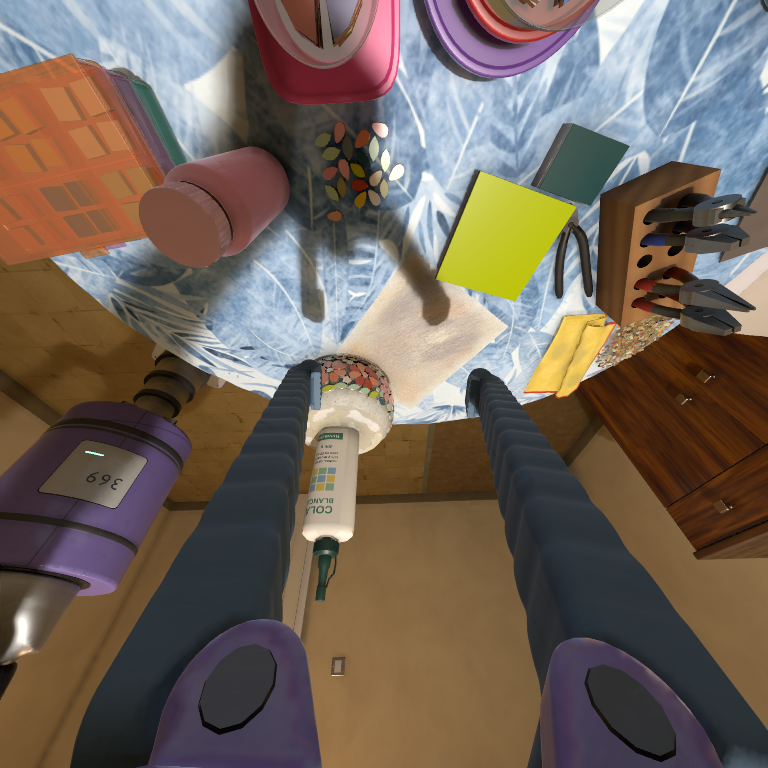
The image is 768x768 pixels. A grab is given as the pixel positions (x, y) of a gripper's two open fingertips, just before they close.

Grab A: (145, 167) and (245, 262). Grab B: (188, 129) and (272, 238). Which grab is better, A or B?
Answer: A

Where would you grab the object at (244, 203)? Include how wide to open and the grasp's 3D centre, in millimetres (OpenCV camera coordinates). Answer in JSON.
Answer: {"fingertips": [[161, 161], [239, 261]], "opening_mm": 76, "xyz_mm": [-145, -135, 227]}

